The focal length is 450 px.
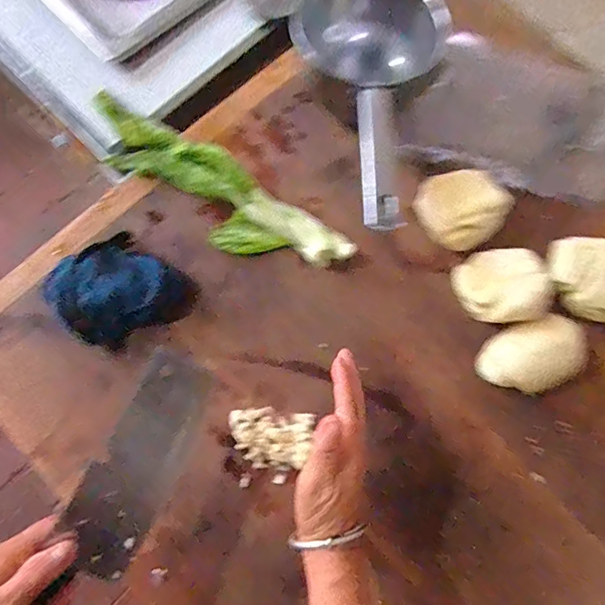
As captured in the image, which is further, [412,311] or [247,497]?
[412,311]

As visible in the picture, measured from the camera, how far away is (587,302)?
1.411 ft

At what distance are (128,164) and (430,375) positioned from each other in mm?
389

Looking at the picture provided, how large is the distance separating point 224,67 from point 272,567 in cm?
53.1

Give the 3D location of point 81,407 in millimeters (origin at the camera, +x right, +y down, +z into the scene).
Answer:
(-210, 100, 424)

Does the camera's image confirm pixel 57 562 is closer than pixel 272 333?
Yes

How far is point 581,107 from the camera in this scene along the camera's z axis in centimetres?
52.1

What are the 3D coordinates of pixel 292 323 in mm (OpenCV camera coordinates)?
(-10, 21, 453)

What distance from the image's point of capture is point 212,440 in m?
0.420

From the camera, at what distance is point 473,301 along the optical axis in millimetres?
436

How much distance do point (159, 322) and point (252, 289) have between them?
9.6 centimetres

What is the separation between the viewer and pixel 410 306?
0.467m

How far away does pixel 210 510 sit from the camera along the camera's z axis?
0.411 meters

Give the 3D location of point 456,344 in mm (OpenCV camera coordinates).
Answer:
(156, 42, 452)

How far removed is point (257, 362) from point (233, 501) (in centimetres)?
12.9

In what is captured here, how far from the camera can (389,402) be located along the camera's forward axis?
44.2 cm

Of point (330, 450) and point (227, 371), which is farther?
point (227, 371)

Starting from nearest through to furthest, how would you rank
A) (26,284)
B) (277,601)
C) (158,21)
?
(277,601)
(26,284)
(158,21)

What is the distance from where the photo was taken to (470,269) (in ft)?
1.452

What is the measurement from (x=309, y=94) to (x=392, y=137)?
5.39 inches

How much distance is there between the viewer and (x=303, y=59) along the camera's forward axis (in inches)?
18.60

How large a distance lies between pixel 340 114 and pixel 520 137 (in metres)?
0.218

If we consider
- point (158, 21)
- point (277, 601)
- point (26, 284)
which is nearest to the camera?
point (277, 601)
